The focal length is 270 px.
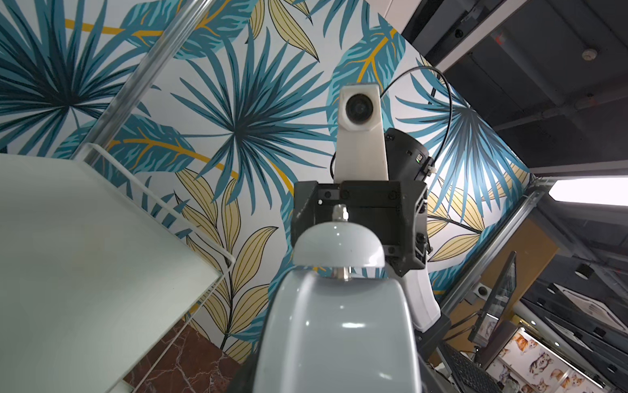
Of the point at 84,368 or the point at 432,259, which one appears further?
the point at 432,259

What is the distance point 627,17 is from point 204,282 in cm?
331.6

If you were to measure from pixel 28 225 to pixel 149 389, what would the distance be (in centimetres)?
47.6

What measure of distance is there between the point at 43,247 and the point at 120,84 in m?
0.663

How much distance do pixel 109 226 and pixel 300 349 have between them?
26.3 cm

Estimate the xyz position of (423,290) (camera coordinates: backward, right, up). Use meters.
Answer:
(-0.426, 0.180, -0.143)

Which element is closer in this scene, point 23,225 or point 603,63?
point 23,225

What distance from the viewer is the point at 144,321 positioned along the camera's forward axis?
0.666 ft

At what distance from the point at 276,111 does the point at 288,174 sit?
16.2 cm

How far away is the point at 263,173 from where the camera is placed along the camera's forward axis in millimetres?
766

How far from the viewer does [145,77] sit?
0.734 meters

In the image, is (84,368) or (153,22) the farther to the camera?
(153,22)

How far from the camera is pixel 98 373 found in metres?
0.154

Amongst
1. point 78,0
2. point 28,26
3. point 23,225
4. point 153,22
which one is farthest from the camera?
point 153,22

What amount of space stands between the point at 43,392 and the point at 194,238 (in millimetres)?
678

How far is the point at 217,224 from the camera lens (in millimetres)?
774

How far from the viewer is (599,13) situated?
6.842ft

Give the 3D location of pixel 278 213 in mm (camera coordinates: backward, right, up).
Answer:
(-773, -96, -45)

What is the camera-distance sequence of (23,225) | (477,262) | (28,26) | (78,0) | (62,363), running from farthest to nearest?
1. (477,262)
2. (78,0)
3. (28,26)
4. (23,225)
5. (62,363)

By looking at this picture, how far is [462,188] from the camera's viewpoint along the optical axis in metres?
0.774

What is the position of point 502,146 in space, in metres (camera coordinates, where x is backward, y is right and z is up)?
(-0.769, 0.553, 0.136)

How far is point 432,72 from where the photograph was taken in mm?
748

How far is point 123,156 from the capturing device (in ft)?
2.511
